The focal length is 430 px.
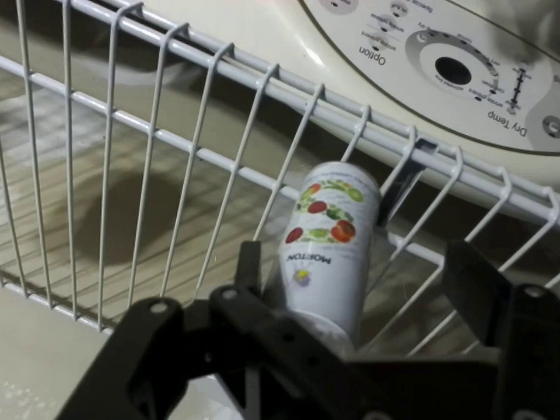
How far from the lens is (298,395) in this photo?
0.264ft

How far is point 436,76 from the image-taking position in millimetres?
365

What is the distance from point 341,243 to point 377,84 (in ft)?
0.72

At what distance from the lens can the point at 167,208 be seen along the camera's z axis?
1.828ft

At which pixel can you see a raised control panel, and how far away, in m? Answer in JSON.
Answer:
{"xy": [483, 76], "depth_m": 0.375}

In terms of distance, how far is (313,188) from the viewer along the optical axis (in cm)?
19.8

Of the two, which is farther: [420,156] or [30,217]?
[30,217]

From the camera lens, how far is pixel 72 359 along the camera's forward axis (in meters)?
0.40

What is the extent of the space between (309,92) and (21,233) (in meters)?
0.40

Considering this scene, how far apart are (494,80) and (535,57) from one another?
0.06 meters

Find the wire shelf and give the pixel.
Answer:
(284, 93)

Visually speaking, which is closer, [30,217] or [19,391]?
[19,391]

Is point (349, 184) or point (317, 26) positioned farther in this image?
point (317, 26)

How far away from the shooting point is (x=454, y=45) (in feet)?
1.25

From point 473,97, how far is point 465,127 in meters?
0.03

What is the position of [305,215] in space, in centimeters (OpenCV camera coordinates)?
(1.1, 0.2, 18.6)

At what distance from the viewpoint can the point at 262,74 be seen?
8.37 inches

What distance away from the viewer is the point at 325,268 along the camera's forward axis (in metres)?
0.17

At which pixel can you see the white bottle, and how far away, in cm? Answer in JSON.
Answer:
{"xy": [331, 256], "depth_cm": 16.8}

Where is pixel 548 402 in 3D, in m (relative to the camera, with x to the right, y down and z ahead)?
(0.045, 0.033, 0.073)
